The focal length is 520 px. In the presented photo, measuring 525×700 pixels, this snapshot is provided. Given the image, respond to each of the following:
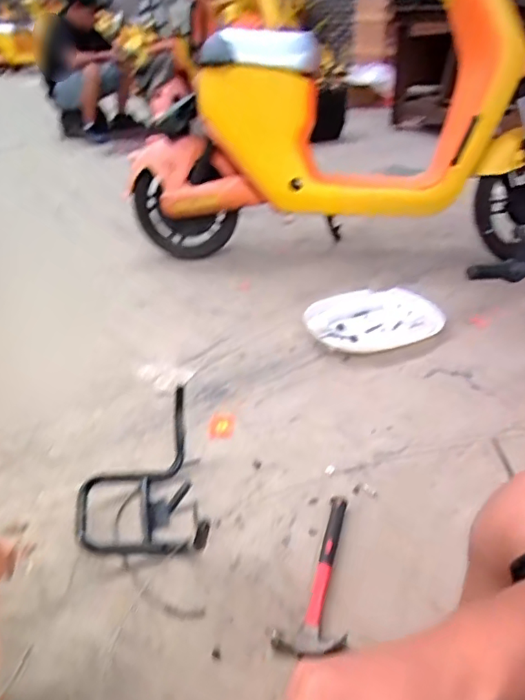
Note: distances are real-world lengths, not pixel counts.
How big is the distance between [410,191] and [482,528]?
1305mm

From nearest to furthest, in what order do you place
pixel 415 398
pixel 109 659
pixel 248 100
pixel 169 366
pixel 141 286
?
pixel 109 659 < pixel 415 398 < pixel 169 366 < pixel 248 100 < pixel 141 286

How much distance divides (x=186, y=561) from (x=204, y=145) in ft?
4.129

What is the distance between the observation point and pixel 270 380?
4.076 feet

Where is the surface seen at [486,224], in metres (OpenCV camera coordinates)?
(0.702, -0.394, 1.636)

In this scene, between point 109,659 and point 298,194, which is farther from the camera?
point 298,194

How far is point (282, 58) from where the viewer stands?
4.999 ft

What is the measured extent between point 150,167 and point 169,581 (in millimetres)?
1307

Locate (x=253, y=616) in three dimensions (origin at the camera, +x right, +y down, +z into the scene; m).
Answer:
(-0.012, 0.383, 0.750)

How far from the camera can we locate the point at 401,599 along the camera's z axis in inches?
30.17

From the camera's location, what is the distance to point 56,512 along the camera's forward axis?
0.931m

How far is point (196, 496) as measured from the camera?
952mm

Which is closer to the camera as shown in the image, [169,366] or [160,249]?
[169,366]

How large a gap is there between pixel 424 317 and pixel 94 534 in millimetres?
962

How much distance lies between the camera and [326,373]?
1.234 m

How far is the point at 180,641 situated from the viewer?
0.735 meters

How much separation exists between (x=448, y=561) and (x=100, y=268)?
1.389 m

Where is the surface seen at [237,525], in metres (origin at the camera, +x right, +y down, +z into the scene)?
(-0.043, 0.303, 0.903)

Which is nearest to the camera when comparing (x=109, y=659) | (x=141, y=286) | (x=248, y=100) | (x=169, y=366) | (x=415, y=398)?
(x=109, y=659)

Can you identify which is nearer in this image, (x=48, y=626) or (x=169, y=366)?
(x=48, y=626)

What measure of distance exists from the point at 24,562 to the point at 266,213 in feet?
5.154

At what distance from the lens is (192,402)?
1178 millimetres

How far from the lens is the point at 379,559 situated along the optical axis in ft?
2.697
